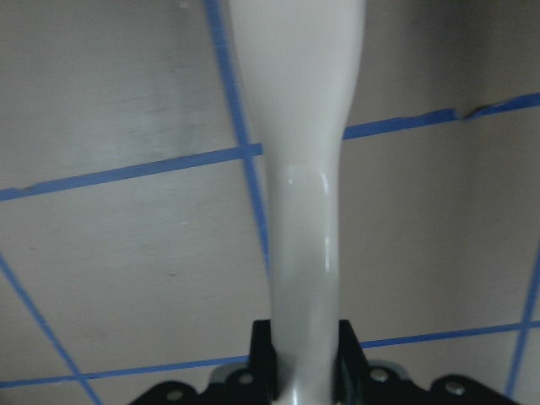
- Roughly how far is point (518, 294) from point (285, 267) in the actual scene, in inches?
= 13.3
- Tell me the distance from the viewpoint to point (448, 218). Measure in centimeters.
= 32.6
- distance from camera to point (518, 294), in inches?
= 14.6
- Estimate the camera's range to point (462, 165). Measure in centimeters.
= 30.0
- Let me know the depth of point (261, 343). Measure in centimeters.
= 13.7
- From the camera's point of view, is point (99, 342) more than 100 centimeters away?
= No.
